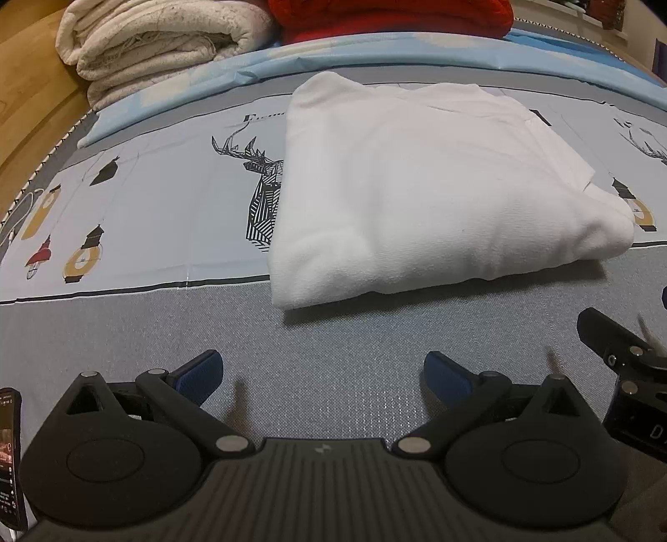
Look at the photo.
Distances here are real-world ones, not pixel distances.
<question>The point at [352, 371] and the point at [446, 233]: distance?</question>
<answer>92 millimeters or so.</answer>
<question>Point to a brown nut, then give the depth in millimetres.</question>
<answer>No brown nut in view, so I can't say.</answer>
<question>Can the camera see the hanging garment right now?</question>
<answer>nope</answer>
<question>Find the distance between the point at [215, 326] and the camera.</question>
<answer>It's 200 millimeters away.</answer>
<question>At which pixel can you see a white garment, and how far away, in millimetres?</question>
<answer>[421, 188], 163 millimeters</answer>
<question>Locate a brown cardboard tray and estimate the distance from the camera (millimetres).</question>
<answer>No brown cardboard tray in view, so I can't say.</answer>
